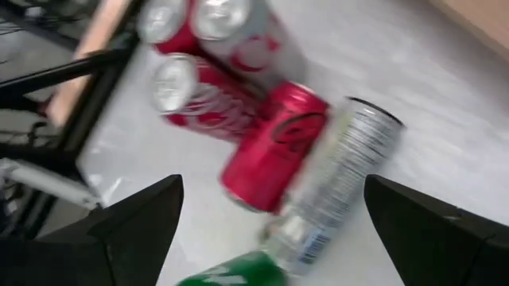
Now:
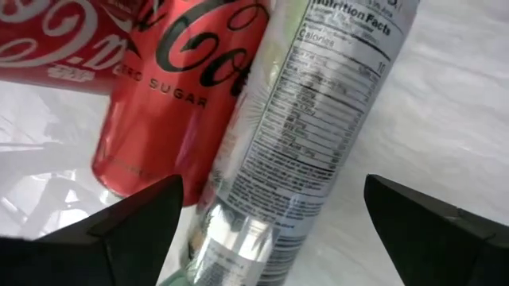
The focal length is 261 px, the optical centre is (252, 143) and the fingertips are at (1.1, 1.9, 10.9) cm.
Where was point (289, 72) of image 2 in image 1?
[334, 155]
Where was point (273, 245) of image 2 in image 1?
[314, 239]
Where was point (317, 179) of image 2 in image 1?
[341, 208]
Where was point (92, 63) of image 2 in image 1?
[230, 127]
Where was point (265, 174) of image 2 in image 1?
[315, 200]
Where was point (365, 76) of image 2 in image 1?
[369, 163]
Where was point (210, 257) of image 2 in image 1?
[279, 239]
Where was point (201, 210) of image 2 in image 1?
[276, 214]
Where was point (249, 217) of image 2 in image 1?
[304, 221]
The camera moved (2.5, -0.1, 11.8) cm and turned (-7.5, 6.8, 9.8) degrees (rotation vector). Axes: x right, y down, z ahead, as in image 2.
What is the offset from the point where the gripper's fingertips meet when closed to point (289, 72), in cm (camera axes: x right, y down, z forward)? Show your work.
In image 1: (334, 155)
Lens distortion: small
With the camera's turn undone = (334, 155) rotated by (7.5, -6.8, -9.8) degrees = (299, 110)
Disparity in y = 110 - 72 = 38 px
Pixels from centre = 110 - 143 = -33 px
Depth = (focal length * move down - pixels from centre * move ahead) / disparity = (261 * (-0.1) - (-33) * 11.8) / 38 = (-26.1 - (-389.4)) / 38 = 363.3 / 38 = 9.6 cm
Right of the camera = (x - centre x) * depth / focal length = (289 - 252) * 9.6 / 261 = 1.4 cm
Down from the camera = (y - centre y) * depth / focal length = (72 - 143) * 9.6 / 261 = -2.6 cm
Offset = (right, down, depth) - fingertips = (1.4, -2.6, 9.6) - (1.1, 1.9, 10.9) = (0.3, -4.5, -1.3) cm
If I closed now, would that point be between the fingertips? no
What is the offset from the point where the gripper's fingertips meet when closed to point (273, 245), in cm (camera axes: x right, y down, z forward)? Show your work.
In image 1: (314, 239)
Lens distortion: small
With the camera's turn undone = (314, 239) rotated by (7.5, -6.8, -9.8) degrees = (292, 192)
Disparity in y = 192 - 245 = -53 px
Pixels from centre = 192 - 143 = 49 px
Depth = (focal length * move down - pixels from centre * move ahead) / disparity = (261 * (-0.1) - 49 * 11.8) / (-53) = (-26.1 - 578.2) / (-53) = -604.3 / (-53) = 11.4 cm
Right of the camera = (x - centre x) * depth / focal length = (273 - 252) * 11.4 / 261 = 0.9 cm
Down from the camera = (y - centre y) * depth / focal length = (245 - 143) * 11.4 / 261 = 4.5 cm
Offset = (right, down, depth) - fingertips = (0.9, 4.5, 11.4) - (1.1, 1.9, 10.9) = (-0.2, 2.6, 0.5) cm
If I closed now, would that point be between the fingertips? no
